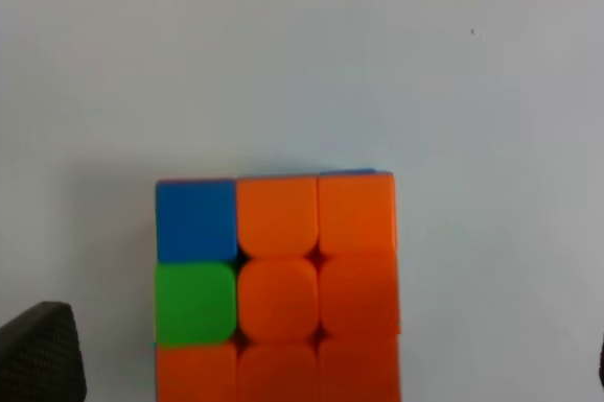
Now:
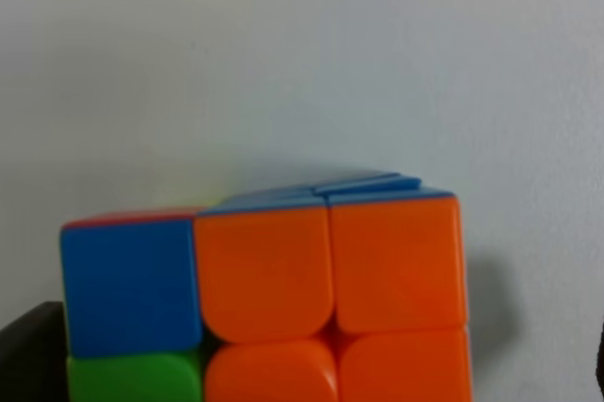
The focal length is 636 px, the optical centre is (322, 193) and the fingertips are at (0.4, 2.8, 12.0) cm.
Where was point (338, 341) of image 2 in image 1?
[319, 261]
